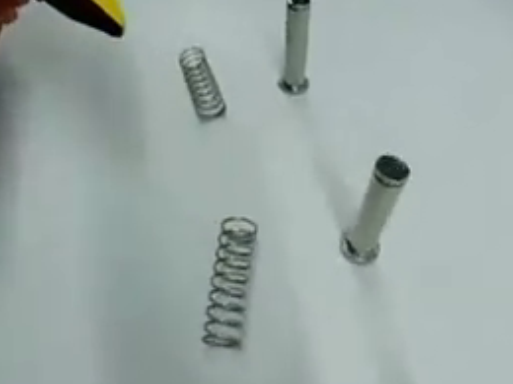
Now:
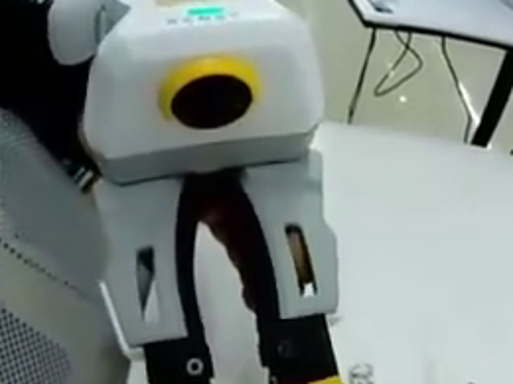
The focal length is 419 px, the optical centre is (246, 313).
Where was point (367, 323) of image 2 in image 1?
[198, 35]
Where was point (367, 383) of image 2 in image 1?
[206, 71]
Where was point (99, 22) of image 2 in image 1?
moved
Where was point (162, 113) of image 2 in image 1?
moved
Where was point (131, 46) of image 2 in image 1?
moved
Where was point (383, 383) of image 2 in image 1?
[226, 69]
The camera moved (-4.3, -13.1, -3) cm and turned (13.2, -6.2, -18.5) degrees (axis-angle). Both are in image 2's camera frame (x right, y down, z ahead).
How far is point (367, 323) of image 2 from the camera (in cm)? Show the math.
In image 1: (198, 35)
Lens distortion: too large to triangulate
Depth by eye ≈ 29.6 cm
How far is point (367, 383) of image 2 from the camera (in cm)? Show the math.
In image 1: (206, 71)
Lens distortion: too large to triangulate
Depth by eye ≈ 26.8 cm
